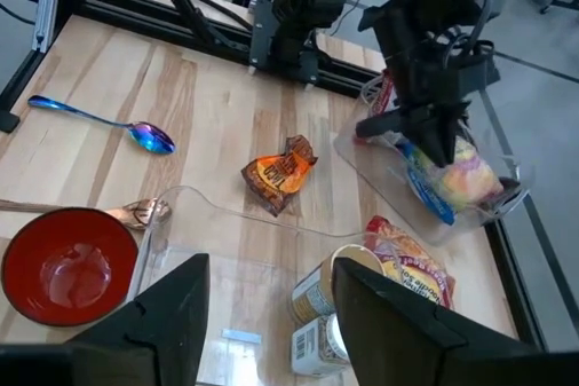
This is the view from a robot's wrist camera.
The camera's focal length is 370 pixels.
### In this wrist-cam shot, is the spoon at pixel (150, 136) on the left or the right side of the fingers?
Left

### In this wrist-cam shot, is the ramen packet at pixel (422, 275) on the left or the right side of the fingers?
Right

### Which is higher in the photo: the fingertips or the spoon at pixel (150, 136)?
The spoon at pixel (150, 136)

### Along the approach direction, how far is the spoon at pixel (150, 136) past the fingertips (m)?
0.397 metres

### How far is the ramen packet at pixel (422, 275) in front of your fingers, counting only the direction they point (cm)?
30.5 centimetres

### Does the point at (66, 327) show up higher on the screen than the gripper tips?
No

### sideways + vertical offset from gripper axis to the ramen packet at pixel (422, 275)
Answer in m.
Right 0.218 metres, then down 0.184 metres

